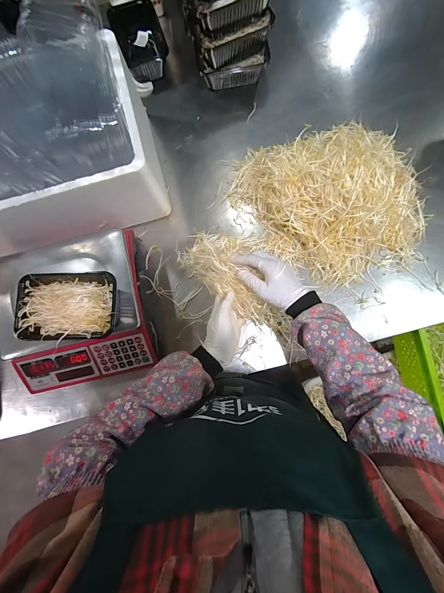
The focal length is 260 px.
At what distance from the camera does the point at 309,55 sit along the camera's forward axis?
2.295 ft

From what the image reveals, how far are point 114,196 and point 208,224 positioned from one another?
0.22m

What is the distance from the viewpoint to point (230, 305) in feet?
1.45

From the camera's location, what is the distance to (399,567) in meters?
0.18

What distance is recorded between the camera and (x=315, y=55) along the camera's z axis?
2.291 feet

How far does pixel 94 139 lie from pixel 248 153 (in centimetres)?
35.7

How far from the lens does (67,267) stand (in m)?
0.54

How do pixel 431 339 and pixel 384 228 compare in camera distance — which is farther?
pixel 431 339

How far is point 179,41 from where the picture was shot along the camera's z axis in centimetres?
78.4

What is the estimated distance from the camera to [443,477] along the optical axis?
0.25 m

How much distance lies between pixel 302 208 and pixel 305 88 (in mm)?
372

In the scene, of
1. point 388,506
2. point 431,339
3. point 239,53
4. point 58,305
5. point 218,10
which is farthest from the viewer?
point 431,339

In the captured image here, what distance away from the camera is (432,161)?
0.65 m

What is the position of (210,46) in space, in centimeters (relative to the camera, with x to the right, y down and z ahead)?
(-2.6, -55.7, 57.4)

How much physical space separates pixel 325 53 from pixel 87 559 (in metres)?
1.06

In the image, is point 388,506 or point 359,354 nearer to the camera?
point 388,506

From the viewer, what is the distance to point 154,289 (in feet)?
2.08

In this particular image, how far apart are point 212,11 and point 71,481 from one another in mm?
822

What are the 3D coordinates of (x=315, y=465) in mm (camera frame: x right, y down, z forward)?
(96, 173, 264)

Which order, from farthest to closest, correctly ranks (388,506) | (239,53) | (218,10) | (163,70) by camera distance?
(163,70)
(239,53)
(218,10)
(388,506)

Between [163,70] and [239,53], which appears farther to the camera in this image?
[163,70]

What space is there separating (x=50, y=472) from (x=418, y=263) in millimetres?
774

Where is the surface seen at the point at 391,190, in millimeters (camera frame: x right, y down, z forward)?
(367, -229, 558)
